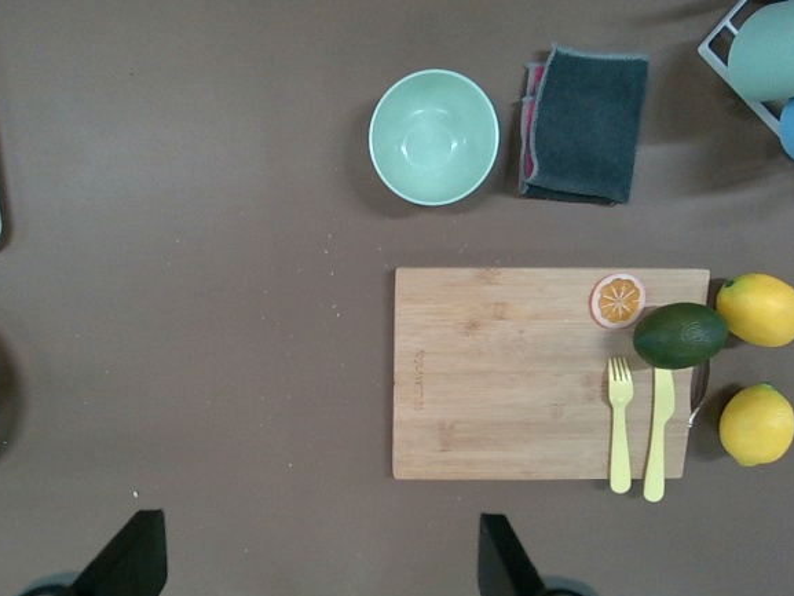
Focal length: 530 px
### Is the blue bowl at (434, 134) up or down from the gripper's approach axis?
Up.

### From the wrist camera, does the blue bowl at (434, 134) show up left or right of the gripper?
Right.

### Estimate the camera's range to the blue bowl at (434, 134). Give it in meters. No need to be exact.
About 0.52 m.

